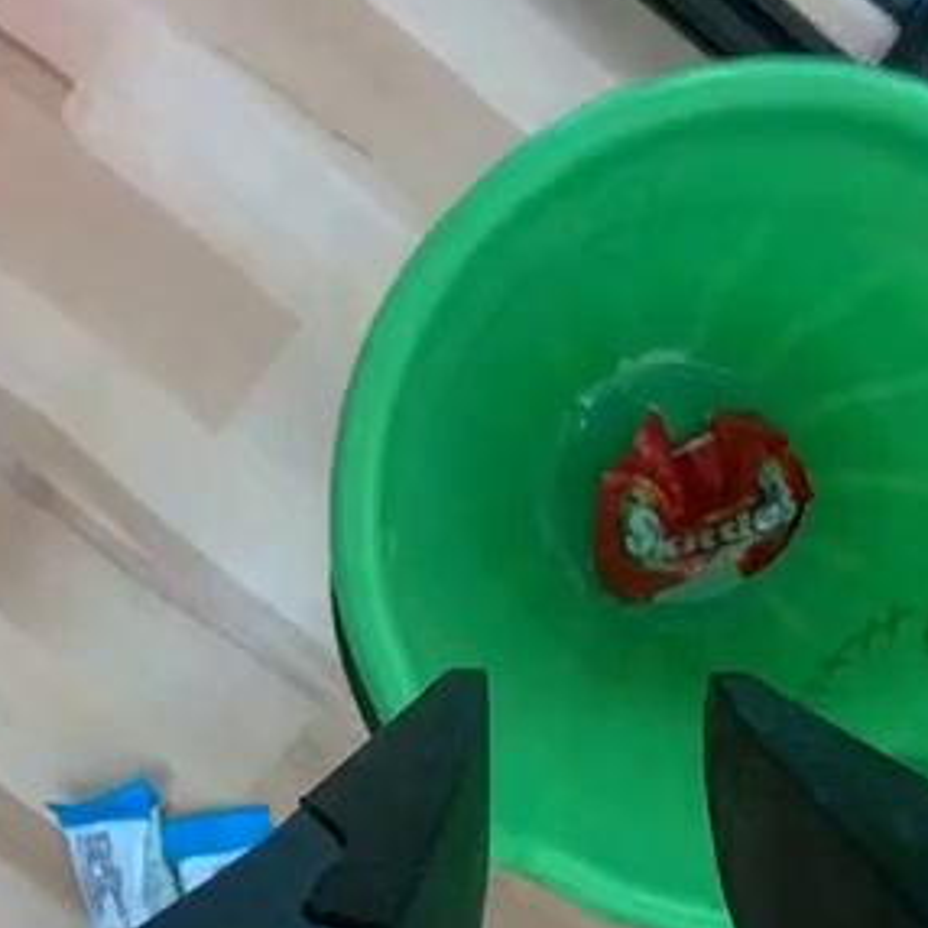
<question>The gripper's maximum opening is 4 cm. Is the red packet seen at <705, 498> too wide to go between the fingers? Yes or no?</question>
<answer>Yes</answer>
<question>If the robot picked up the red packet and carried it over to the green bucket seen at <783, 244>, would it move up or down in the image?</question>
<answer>Up</answer>
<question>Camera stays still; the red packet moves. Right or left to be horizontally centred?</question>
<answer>Left</answer>
